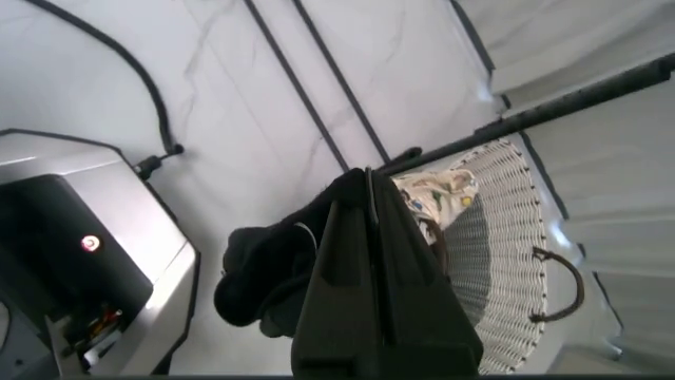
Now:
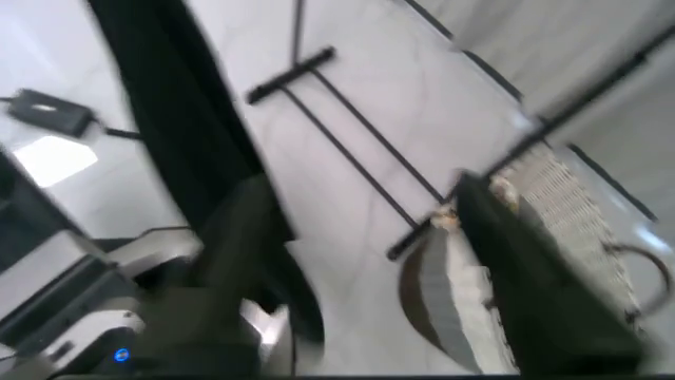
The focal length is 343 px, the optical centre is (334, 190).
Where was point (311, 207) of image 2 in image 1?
[245, 139]
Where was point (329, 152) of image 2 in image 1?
[278, 79]
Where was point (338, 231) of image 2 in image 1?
[270, 172]
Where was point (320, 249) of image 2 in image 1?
[246, 189]
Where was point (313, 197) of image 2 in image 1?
[249, 128]
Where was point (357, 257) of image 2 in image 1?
[286, 204]
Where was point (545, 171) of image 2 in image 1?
[502, 160]
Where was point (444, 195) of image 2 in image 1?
[392, 156]
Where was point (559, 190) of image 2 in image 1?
[509, 183]
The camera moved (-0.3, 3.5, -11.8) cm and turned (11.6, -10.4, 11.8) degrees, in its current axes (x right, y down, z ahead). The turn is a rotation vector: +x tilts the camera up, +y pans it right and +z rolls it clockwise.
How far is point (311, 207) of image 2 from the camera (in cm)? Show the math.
In image 1: (245, 139)
Lens distortion: small
Without the rotation = (245, 139) rotated by (-11.6, 10.4, -11.8) degrees = (308, 221)
Disparity in y = 221 - 207 = 14 px
Pixels from centre = 221 - 190 = 31 px
Depth = (focal length * move down - pixels from centre * move ahead) / disparity = (343 * 3.5 - 31 * (-11.8)) / 14 = (1200.5 - (-365.8)) / 14 = 1566.3 / 14 = 111.9 cm
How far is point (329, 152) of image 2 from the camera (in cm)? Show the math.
In image 1: (278, 79)
Lens distortion: small
Without the rotation = (278, 79) rotated by (-11.6, 10.4, -11.8) degrees = (328, 159)
Disparity in y = 159 - 152 = 7 px, too small to triangulate
Depth: about 118.5 cm
